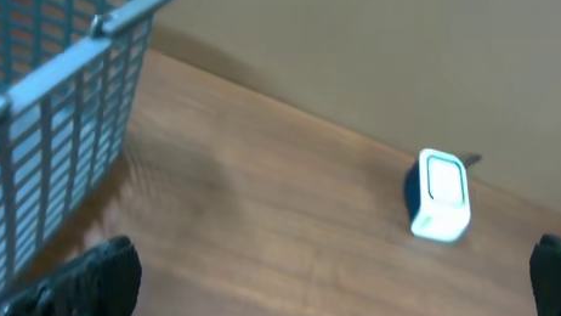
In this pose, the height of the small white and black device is 9 centimeters.
